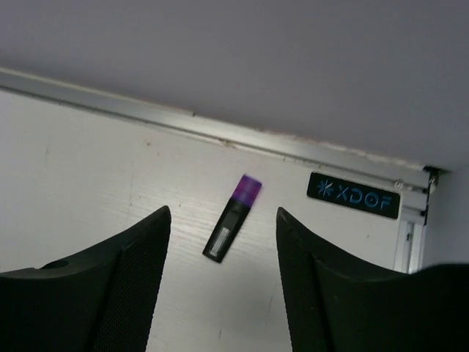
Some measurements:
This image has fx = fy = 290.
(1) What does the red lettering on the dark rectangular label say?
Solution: The lettering isn't red but blue-teal, and it reads XDOF.
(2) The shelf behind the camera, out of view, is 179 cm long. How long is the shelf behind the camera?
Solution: The shelf behind the camera is 179 cm long.
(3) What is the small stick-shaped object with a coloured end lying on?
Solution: A white surface
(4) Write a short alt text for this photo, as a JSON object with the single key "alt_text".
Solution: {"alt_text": "Two black gripper fingers above a white surface with a small purple and black object and a dark label"}
(5) Give me the width of the black label plate at (354, 195), please. [mm] Tell me briefly.
Solution: Around 32 mm, I'd say.
